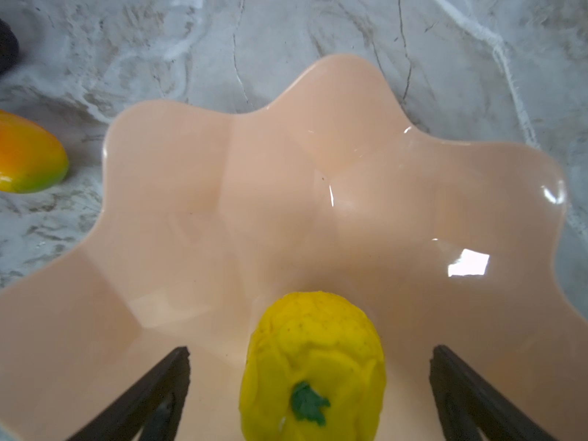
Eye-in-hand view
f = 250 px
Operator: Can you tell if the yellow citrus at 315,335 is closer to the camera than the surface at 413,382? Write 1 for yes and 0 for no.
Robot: 1
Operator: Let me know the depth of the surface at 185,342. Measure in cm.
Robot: Approximately 14.1 cm.
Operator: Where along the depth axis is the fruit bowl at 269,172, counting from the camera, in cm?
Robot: Approximately 13.8 cm.
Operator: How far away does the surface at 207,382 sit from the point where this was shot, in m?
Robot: Approximately 0.140 m.
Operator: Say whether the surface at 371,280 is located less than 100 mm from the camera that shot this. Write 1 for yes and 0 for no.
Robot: 0
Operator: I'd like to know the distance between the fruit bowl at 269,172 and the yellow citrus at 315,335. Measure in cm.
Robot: Approximately 8.2 cm.
